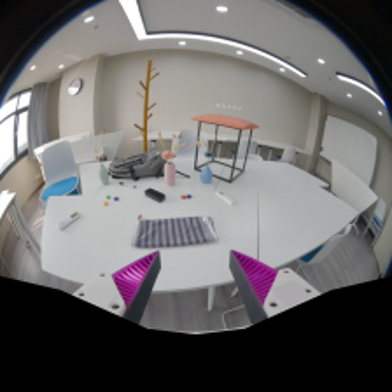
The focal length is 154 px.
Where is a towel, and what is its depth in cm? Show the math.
Position in the image: (177, 230)
Opposite edges: (134, 234), (213, 229)
Span in pixels = sqrt((213 - 134)^2 + (234 - 229)^2) = 79 px
True span: about 35.3 cm
Distance = focal length * true span / span in pixels = 154 * 35.3 / 79 = 68.8 cm
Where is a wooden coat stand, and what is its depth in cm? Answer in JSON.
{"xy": [146, 102], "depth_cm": 129.6}
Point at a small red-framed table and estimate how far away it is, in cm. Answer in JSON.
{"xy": [224, 121], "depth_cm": 90.5}
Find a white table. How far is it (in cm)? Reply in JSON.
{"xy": [263, 219], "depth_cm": 79.6}
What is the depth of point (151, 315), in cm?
88.1
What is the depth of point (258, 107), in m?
2.892
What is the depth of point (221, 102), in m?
2.739
